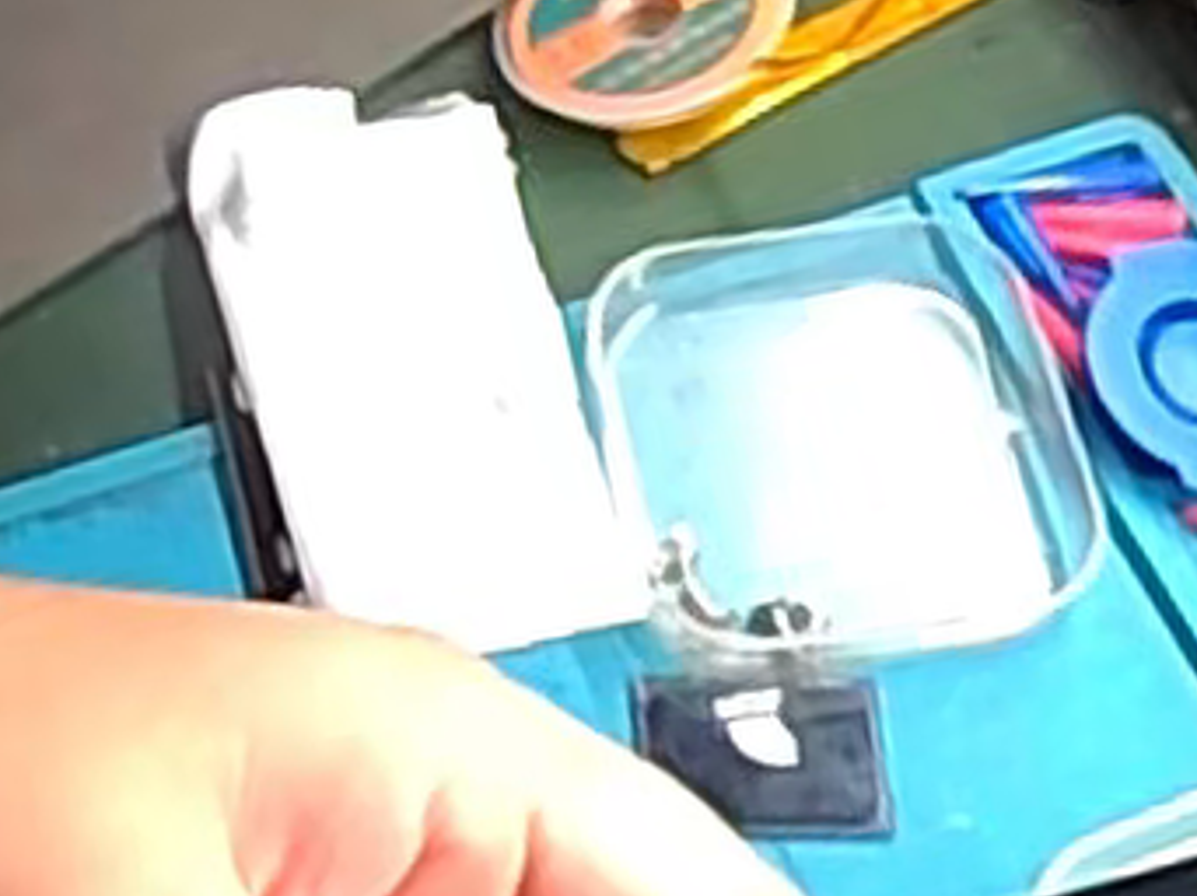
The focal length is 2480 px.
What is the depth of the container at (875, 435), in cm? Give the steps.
Opposite edges: (612, 490), (1069, 405)
Real size: about 6.6 cm
Size in pixels = sqrt((1069 - 612)^2 + (490 - 405)^2) = 465 px
Distance = focal length * real size / size in pixels = 2480 * 6.6 / 465 = 35.2 cm
